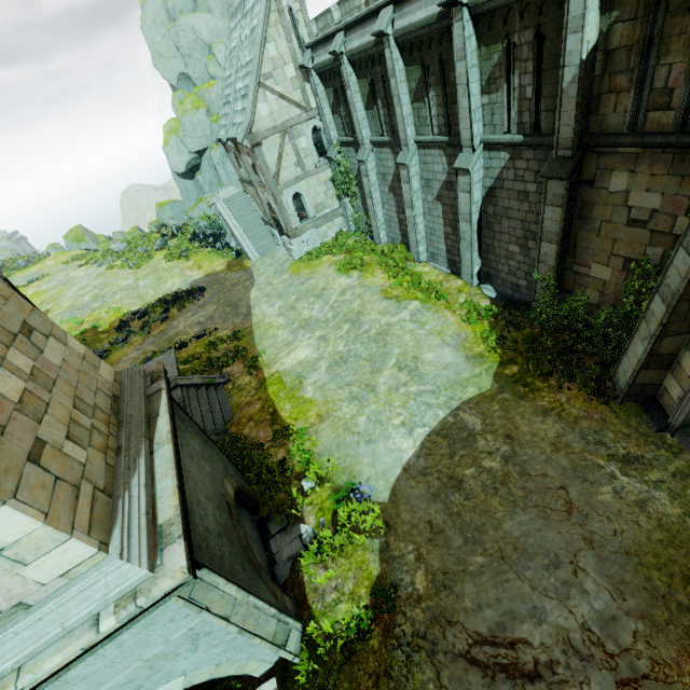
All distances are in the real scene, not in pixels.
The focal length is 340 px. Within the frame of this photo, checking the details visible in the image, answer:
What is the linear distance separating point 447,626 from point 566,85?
12.8 m

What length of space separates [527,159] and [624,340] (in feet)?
20.7

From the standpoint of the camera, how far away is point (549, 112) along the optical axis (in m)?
9.65

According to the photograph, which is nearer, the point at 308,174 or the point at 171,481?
the point at 171,481

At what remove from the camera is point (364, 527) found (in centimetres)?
884

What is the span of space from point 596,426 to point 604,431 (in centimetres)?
20

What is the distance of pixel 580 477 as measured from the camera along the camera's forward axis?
8.52 metres

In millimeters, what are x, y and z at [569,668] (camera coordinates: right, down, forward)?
(4060, 5851, 6230)

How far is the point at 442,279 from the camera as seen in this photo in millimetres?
15938

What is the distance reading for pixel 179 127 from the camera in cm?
3017

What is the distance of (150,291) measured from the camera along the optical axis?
27406 millimetres

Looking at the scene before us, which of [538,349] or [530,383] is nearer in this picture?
[530,383]

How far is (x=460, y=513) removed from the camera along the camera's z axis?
8688 mm

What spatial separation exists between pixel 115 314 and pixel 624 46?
29.7 meters

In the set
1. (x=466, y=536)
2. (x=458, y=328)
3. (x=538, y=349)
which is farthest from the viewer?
(x=458, y=328)

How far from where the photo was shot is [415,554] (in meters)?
8.11

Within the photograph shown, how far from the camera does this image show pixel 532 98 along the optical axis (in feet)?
32.3

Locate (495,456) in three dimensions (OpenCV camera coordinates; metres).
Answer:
(4.14, 3.07, 9.50)

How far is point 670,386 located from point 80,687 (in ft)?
42.4

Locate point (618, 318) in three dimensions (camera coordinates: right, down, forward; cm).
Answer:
(827, -80, 1045)

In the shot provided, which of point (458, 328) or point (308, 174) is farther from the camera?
point (308, 174)

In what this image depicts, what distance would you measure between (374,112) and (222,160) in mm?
20178

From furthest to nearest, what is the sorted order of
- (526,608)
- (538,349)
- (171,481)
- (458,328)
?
1. (458,328)
2. (538,349)
3. (526,608)
4. (171,481)
